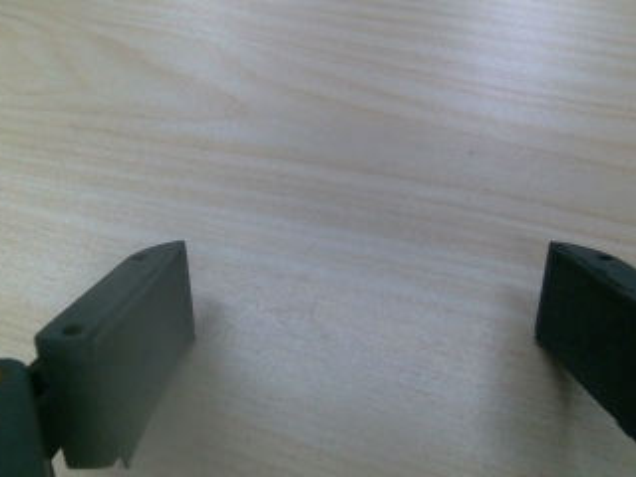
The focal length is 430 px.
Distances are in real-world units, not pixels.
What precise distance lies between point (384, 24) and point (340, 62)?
0.086 feet

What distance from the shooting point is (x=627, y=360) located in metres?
0.066

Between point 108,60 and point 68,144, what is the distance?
37 millimetres

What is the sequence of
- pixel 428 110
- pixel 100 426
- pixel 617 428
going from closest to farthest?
pixel 100 426 < pixel 617 428 < pixel 428 110

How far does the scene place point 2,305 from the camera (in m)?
0.107

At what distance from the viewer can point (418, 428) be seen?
0.093m

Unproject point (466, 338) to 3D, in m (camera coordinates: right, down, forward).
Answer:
(0.035, 0.024, 0.102)

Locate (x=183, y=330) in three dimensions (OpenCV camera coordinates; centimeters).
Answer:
(-3.1, 2.1, 10.0)

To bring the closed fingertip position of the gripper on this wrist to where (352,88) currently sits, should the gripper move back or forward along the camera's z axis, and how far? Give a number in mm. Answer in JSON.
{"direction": "forward", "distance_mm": 30}

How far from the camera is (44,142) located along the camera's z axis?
0.433ft

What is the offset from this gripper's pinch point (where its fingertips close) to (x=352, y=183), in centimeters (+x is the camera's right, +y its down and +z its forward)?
(-0.1, -2.2, 1.1)

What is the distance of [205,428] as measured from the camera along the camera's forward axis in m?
0.093

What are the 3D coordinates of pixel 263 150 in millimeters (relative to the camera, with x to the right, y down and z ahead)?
(-16, -27, 130)

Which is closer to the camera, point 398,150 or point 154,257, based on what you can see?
point 154,257

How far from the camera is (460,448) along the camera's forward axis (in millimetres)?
91

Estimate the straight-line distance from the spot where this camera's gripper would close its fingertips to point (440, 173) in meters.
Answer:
0.037

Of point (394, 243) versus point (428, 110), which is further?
point (428, 110)

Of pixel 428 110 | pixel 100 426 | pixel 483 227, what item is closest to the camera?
pixel 100 426

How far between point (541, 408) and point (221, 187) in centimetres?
9.7

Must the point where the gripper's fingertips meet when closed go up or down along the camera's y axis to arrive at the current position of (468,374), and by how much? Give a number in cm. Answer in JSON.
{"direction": "down", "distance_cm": 2.5}

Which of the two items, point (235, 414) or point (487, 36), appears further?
point (487, 36)

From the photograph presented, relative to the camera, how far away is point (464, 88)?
0.465 ft

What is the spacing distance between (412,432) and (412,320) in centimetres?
2.5

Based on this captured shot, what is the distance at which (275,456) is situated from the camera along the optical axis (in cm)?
9.1

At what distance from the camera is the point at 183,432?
3.66 inches

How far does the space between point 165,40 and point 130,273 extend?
11.2cm

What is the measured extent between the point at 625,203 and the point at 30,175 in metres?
0.170
